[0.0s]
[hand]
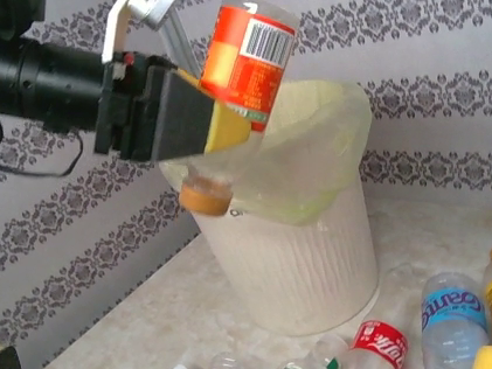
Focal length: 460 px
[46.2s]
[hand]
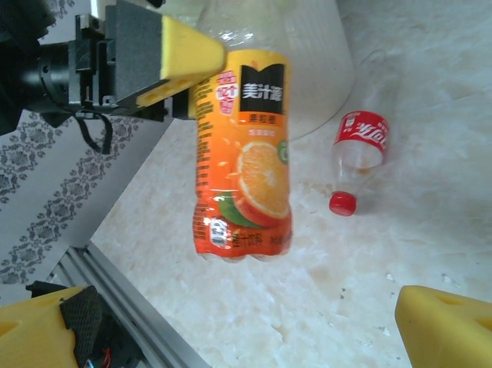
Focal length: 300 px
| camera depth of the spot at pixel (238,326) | 38.4 cm. |
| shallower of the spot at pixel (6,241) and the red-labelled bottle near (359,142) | The red-labelled bottle near (359,142). |
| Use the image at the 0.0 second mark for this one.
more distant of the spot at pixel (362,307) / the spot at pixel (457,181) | The spot at pixel (457,181). |
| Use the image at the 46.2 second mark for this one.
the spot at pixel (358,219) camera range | 36.9 cm. |
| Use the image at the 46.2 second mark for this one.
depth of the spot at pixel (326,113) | 46.7 cm. |
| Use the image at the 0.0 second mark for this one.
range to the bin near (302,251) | 57.3 cm. |
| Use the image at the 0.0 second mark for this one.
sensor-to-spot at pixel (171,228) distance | 104.9 cm. |
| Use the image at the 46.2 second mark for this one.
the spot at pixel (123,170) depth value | 78.7 cm. |
